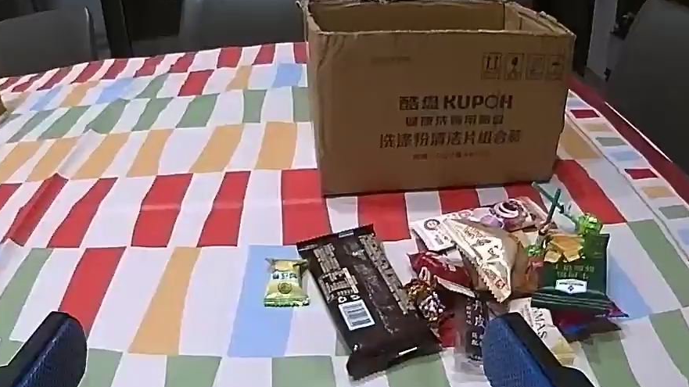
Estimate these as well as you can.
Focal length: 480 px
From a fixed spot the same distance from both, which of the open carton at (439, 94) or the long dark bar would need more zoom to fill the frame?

the long dark bar

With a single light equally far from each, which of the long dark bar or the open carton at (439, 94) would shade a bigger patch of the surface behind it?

the open carton

